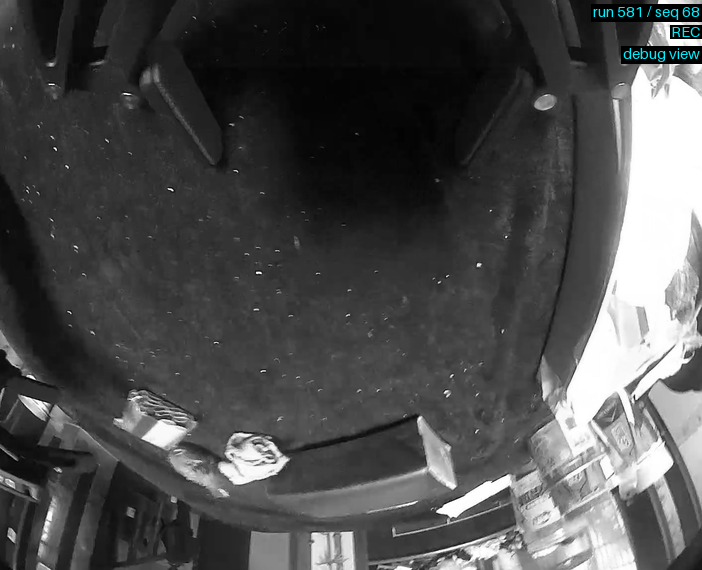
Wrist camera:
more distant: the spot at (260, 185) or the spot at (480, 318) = The spot at (480, 318).
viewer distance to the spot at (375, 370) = 18.5 centimetres.
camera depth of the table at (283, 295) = 14.8 centimetres.
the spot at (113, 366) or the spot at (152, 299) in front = The spot at (152, 299).
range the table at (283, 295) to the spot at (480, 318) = 11.1 centimetres.
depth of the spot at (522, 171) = 11.8 centimetres.
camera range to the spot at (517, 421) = 25.7 centimetres.
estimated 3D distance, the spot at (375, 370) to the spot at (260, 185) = 12.9 centimetres.
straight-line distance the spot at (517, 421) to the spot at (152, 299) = 33.2 centimetres.
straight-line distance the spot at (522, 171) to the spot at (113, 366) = 29.9 centimetres.
